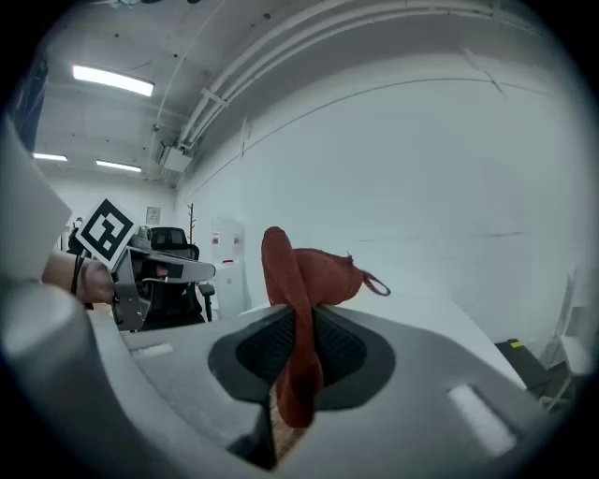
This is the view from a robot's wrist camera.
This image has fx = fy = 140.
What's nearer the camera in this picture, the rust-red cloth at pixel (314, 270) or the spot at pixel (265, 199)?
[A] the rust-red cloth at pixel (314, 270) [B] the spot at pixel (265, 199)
[A] the rust-red cloth at pixel (314, 270)
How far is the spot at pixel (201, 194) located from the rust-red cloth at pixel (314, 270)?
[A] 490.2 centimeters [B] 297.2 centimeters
[B] 297.2 centimeters
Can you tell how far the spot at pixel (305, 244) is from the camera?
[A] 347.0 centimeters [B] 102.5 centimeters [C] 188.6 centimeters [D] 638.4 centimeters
[B] 102.5 centimeters
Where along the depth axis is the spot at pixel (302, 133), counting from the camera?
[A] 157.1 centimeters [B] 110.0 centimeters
[B] 110.0 centimeters
